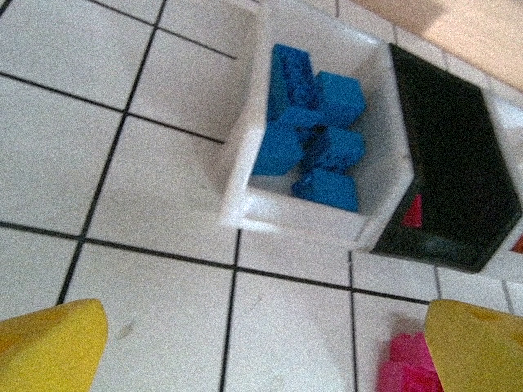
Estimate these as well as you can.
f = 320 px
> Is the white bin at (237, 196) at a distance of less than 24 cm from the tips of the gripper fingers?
Yes.
